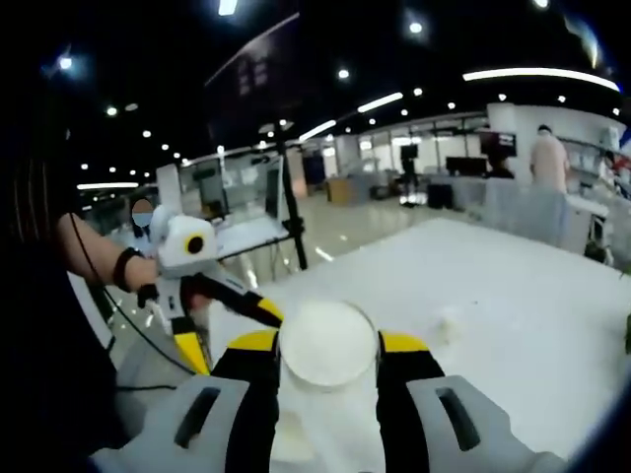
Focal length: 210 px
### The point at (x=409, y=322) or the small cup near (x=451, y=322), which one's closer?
The small cup near (x=451, y=322)

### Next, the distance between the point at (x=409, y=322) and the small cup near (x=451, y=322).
13.7 centimetres

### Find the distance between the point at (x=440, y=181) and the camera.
385.7 centimetres

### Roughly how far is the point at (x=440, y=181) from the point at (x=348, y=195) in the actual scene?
220.4 centimetres

